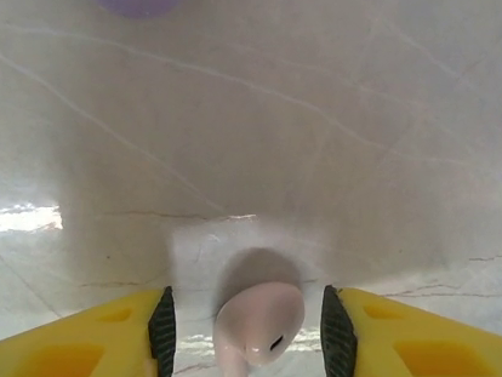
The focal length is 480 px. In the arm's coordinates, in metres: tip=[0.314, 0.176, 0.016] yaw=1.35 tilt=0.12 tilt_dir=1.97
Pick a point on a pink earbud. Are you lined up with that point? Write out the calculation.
Pink earbud: at (258, 308)
Where the gripper would land: (248, 313)
Gap right in the image: about 0.002 m
Gap up in the image: about 0.001 m
Image right, in the arm's axes = (cos(yaw), sin(yaw)) = (cos(1.35), sin(1.35)) = (0.219, 0.976)
Image up, in the arm's axes = (-sin(yaw), cos(yaw)) = (-0.976, 0.219)
Move = gap right * image right + gap up * image up = 0.002 * (0.219, 0.976) + 0.001 * (-0.976, 0.219) = (-0.001, 0.002) m
New position = tip + move = (0.314, 0.176) + (-0.001, 0.002) = (0.313, 0.178) m
Length of the move = sqrt((-0.001)^2 + 0.002^2) = 0.002 m
Lined up (within 0.02 m)? 0.002 < 0.02, so yes
